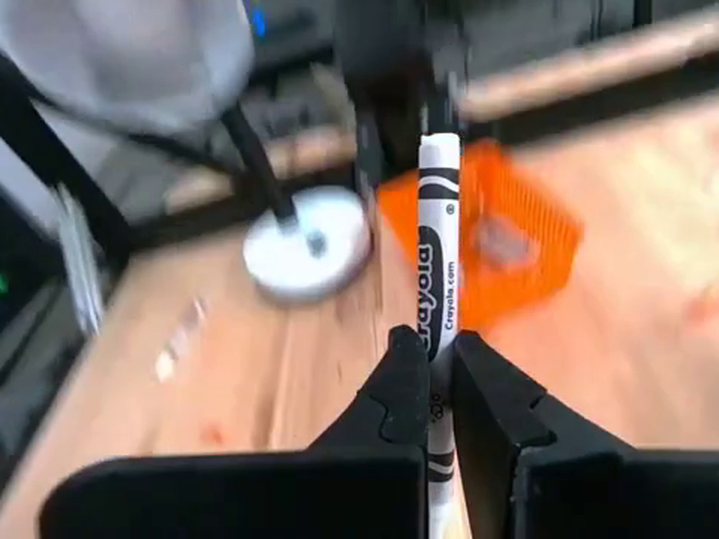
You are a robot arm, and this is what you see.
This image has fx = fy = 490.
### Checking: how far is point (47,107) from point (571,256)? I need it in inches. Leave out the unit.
20.2

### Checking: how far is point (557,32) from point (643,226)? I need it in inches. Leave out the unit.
108.3

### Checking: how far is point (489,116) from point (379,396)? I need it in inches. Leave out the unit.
21.4

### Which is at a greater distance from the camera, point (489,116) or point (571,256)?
point (489,116)

